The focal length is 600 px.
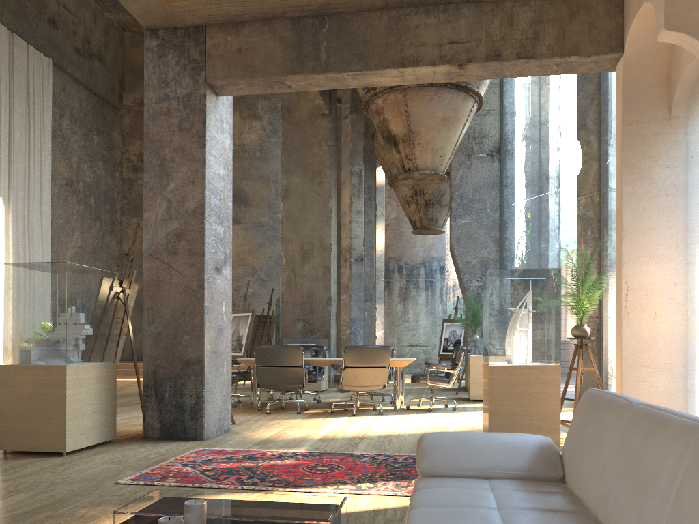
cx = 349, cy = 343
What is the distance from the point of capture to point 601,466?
75.2 inches

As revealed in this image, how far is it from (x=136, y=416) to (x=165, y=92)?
3827mm

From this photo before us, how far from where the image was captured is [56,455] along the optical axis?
15.7 ft

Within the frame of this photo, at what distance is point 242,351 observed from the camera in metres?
10.8

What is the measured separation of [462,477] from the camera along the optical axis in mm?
2352

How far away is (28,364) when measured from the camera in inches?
1020

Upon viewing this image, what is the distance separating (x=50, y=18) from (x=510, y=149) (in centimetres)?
1713

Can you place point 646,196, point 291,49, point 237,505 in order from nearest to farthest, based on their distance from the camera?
point 237,505 < point 646,196 < point 291,49

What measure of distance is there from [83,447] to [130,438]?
0.57 m

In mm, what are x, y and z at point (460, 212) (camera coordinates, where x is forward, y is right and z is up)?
(11538, 2134, 2512)

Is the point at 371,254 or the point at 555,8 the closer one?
the point at 555,8

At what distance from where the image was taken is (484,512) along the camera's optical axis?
1851mm

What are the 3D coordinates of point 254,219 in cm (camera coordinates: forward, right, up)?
(1952, -308, 403)

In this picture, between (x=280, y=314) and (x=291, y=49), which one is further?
(x=280, y=314)

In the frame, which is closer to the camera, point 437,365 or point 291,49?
point 291,49

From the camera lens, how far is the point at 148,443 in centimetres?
537

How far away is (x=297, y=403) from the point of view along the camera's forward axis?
7748mm

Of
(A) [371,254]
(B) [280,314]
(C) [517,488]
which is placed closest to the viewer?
(C) [517,488]

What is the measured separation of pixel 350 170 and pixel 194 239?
6519mm

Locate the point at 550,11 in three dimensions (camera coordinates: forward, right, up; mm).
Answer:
(5074, 1700, 2808)

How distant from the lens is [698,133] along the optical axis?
24870 mm

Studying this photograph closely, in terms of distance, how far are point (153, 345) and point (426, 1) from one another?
3.90 metres

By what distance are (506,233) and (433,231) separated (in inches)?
426
